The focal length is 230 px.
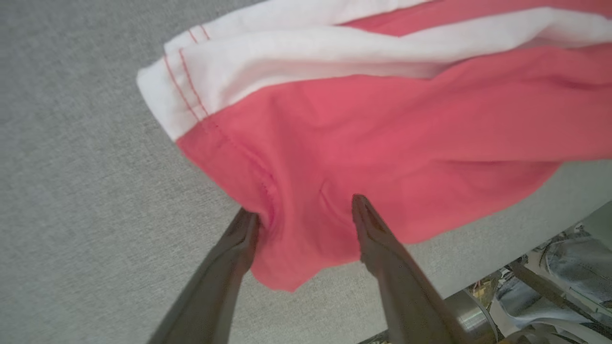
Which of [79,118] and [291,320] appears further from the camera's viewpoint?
[291,320]

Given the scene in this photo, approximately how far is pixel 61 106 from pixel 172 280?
10.1cm

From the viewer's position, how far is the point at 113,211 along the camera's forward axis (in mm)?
114

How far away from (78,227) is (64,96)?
63mm

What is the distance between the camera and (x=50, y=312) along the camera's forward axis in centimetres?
12.4

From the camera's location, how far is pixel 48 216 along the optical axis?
0.354ft

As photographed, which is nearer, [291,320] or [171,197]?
[171,197]

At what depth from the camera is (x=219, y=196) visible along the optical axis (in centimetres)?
12.6

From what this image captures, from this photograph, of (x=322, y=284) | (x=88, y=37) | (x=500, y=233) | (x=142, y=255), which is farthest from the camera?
(x=500, y=233)

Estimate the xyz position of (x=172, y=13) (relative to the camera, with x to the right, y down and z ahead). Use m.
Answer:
(-0.057, -0.072, 0.096)

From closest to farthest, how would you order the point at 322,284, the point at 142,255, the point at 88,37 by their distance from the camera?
the point at 88,37 < the point at 142,255 < the point at 322,284

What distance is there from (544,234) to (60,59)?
37.2cm

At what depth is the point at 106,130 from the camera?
0.102 metres

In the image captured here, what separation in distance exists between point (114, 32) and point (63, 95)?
0.116 feet

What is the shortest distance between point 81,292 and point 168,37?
0.471ft

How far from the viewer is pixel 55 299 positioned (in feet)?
0.401

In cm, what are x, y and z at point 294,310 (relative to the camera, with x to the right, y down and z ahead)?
(-0.8, 9.1, 16.5)

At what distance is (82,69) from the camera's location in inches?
3.68

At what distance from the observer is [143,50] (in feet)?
0.318

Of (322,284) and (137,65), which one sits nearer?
(137,65)

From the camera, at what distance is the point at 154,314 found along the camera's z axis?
0.453 ft

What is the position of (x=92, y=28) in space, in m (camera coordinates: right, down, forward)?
(-0.087, -0.063, 0.090)

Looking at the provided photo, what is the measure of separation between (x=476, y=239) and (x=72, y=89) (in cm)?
27.3
